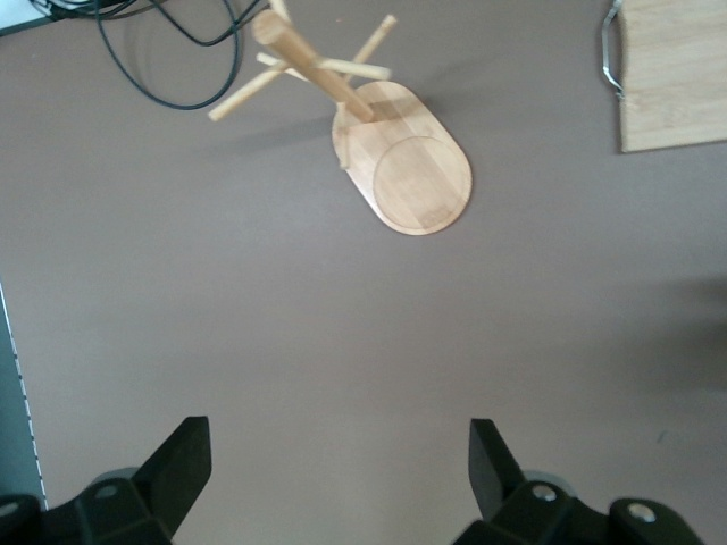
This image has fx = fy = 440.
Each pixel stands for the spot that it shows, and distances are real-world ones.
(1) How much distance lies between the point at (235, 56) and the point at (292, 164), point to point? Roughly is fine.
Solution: 0.18m
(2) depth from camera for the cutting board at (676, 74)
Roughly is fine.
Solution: 0.49m
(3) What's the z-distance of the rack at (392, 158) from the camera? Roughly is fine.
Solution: 0.58m
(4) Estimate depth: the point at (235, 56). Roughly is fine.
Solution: 0.63m
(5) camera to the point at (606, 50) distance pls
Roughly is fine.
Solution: 0.52m
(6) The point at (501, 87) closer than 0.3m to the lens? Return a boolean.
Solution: False
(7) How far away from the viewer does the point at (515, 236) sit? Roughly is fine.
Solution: 0.57m
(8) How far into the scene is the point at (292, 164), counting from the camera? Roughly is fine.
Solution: 0.63m
